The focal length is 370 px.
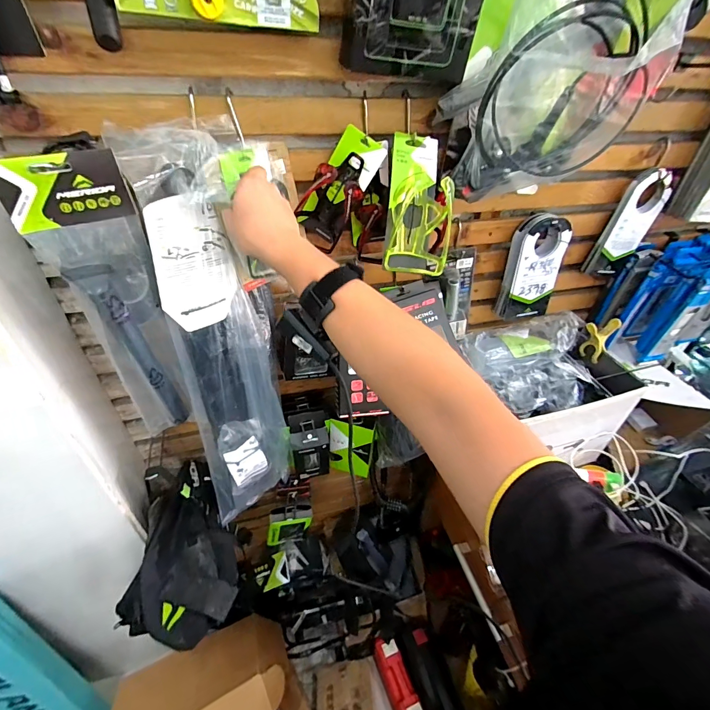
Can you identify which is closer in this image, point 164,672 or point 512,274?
point 512,274

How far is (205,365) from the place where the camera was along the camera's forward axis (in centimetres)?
56.7

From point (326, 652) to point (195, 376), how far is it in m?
1.20

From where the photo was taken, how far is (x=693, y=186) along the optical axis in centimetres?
71.7

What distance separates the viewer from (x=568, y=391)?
0.76 m

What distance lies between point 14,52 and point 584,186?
2.790ft

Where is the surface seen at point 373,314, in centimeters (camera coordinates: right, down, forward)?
(1.6, -3.6, 33.3)

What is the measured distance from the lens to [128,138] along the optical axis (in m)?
0.42

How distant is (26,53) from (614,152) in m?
0.88

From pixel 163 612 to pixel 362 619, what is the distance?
680 mm

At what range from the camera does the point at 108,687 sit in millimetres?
1159

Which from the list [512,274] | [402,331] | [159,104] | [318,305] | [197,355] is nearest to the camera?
[402,331]

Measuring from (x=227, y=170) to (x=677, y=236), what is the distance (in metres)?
0.95

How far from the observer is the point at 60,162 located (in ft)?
1.24

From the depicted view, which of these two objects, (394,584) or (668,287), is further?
(394,584)

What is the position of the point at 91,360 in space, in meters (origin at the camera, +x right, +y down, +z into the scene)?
(-0.460, 0.010, 0.647)

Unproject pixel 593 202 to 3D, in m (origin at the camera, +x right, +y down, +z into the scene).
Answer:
(0.456, -0.291, 0.711)

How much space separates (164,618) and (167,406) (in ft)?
1.23

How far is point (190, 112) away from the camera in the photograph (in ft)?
1.52

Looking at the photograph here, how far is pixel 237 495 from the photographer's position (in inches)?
27.73

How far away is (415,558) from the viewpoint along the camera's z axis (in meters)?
1.21

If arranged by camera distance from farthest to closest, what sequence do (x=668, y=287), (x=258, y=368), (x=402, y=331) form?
(x=668, y=287), (x=258, y=368), (x=402, y=331)
